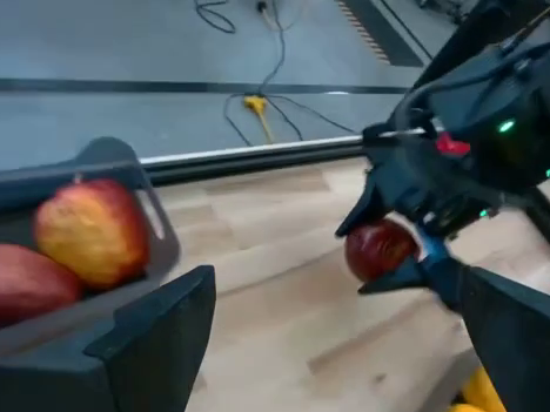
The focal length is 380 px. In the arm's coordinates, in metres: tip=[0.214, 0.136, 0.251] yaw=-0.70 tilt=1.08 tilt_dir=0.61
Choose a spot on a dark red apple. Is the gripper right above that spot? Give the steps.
Dark red apple: at (380, 244)
Where the gripper would land: below the picture
Gap right in the picture ≈ 0.152 m
Gap up in the picture ≈ 0.162 m
Picture right, in the arm's axes = (cos(yaw), sin(yaw)) = (cos(-0.70), sin(-0.70)) = (0.765, -0.644)
Picture up, in the arm's axes = (-sin(yaw), cos(yaw)) = (0.644, 0.765)
Move = gap right × picture right + gap up × picture up = 0.152 × (0.765, -0.644) + 0.162 × (0.644, 0.765) = (0.221, 0.026) m
Goal = tip + move = (0.214, 0.136) + (0.221, 0.026) = (0.435, 0.162) m
Distance to move = √(0.221² + 0.026²) = 0.223 m
Lined up (within 0.02 m)? 0.223 ≥ 0.02, so no
